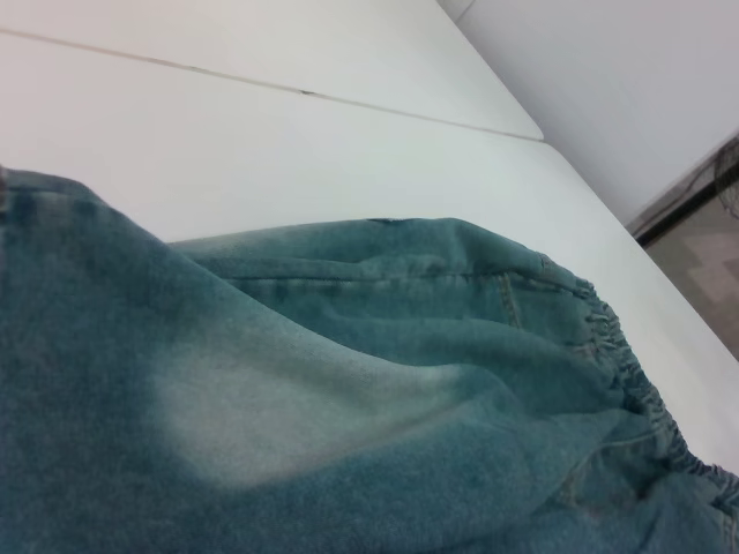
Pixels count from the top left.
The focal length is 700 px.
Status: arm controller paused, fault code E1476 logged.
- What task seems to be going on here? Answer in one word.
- Folding
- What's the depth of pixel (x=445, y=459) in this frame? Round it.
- It's about 0.32 metres away.
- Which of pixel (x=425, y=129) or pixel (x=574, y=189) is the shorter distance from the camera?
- That would be pixel (x=425, y=129).
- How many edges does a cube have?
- Twelve edges
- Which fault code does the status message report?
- Fault code E1476
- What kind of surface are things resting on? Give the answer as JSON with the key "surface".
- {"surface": "flat white tabletop"}
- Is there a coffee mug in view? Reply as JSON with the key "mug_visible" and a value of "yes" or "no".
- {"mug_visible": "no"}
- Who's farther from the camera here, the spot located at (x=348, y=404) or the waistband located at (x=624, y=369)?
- The waistband is the more distant one.
